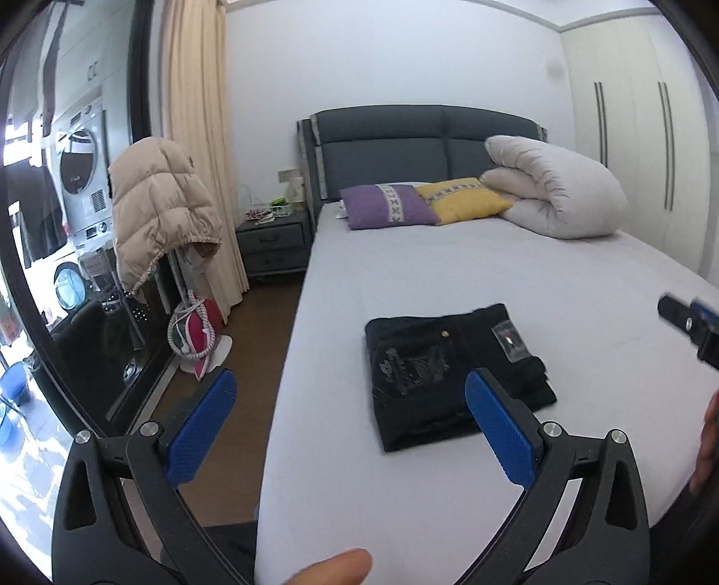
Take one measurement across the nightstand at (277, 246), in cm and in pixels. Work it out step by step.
Physical span ≈ 37.4 cm
Edge pixels: (271, 220), (284, 274)
Span in pixels = √((284 - 271)² + (274 - 220)²) = 56 px
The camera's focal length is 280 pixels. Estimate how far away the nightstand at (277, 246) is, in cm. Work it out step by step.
Depth = focal length · physical span / span in pixels = 280 · 37.4 / 56 = 187.0 cm
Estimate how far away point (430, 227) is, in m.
1.151
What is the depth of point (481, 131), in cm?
170.7
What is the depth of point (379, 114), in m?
1.618
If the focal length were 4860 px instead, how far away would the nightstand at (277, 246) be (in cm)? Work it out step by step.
Depth = focal length · physical span / span in pixels = 4860 · 37.4 / 56 = 3245.8 cm
